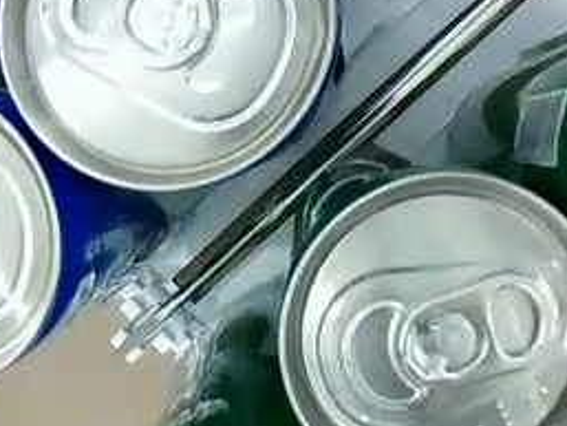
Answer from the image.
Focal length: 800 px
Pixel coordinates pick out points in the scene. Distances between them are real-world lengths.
What is the distance between the point at (76, 259) and the point at (336, 133), measured point to point? No need to be exact. Spell it out. Answer: Fourteen centimetres.
Which is nearer to the camera, would you say: the point at (76, 259) or the point at (206, 270)? Answer: The point at (76, 259).
Say the depth of the point at (113, 43). No need to be exact. Spell it out. Answer: Twelve centimetres.
What distance separates the point at (546, 356) from the camera? No need to be exact. Spell it out. Answer: Twelve centimetres.
Estimate depth: the point at (384, 9). No need to be exact. Spell it out. Answer: Twenty-five centimetres.
